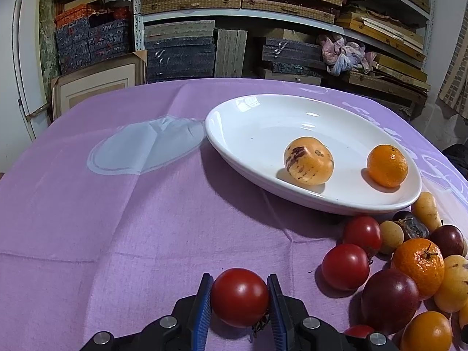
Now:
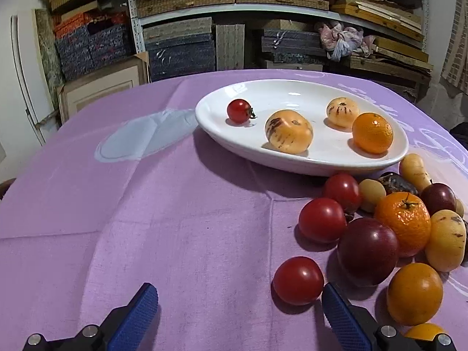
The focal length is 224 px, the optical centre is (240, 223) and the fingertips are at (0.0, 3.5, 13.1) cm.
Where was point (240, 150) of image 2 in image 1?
[254, 178]
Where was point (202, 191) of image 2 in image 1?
[213, 222]
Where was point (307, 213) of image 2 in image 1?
[332, 260]
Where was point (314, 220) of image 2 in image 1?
[340, 268]
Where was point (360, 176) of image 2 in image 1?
[378, 216]
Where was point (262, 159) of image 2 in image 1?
[279, 191]
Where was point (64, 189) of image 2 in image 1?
[53, 202]
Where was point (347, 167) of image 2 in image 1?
[371, 210]
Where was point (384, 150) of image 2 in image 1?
[397, 184]
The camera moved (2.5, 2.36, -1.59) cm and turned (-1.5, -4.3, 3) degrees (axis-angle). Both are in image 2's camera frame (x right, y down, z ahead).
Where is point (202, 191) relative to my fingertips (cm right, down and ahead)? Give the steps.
Match in image 1: (213, 222)
Lens distortion: small
With the camera's turn undone = (213, 222) rotated by (1.5, 4.3, -3) degrees = (230, 217)
Disparity in x = 230 - 202 = 28 px
Pixels from centre = 230 - 240 = -10 px
Depth = (focal length * move right - pixels from centre * move ahead) / disparity = (224 * 2.5 - (-10) * (-1.59)) / 28 = (560 - 15.9) / 28 = 544.1 / 28 = 19.4 cm
Right of the camera = (x - centre x) * depth / focal length = (202 - 240) * 19.4 / 224 = -3.3 cm
Down from the camera = (y - centre y) * depth / focal length = (191 - 223) * 19.4 / 224 = -2.8 cm
Offset = (right, down, depth) - fingertips = (-3.3, -2.8, 19.4) - (0.0, 3.5, 13.1) = (-3.3, -6.3, 6.3) cm
Would closing now pinch that exact spot? no
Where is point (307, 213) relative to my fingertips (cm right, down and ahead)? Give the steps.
Match in image 1: (332, 260)
Lens distortion: too large to triangulate
Depth by eye ≈ 13.9 cm
Right of the camera ≈ 4.3 cm
Down from the camera ≈ -0.7 cm
Offset = (right, down, depth) - fingertips = (4.3, -0.7, 13.9) - (0.0, 3.5, 13.1) = (4.3, -4.2, 0.8) cm
Would closing now pinch that exact spot? no
